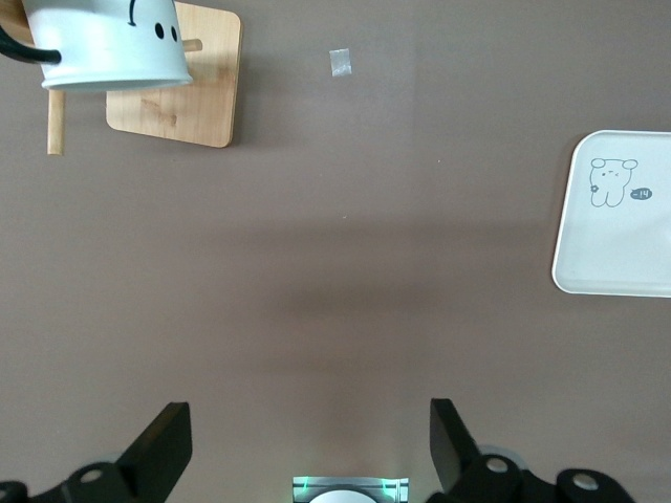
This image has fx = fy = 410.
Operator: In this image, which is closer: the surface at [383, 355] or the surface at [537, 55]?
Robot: The surface at [537, 55] is closer.
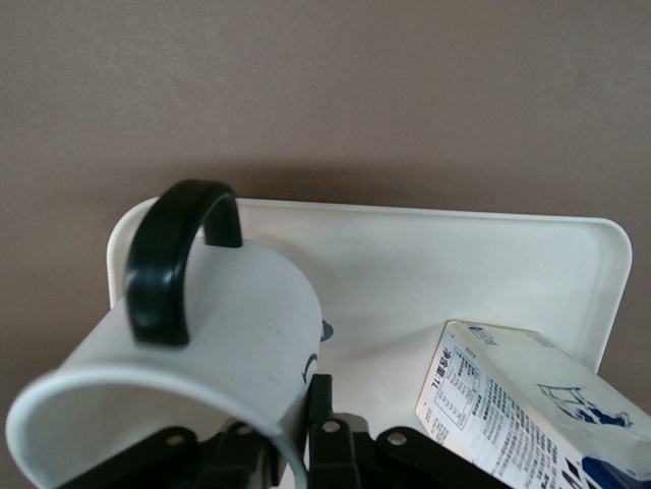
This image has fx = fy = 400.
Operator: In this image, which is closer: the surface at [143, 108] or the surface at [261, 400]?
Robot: The surface at [261, 400] is closer.
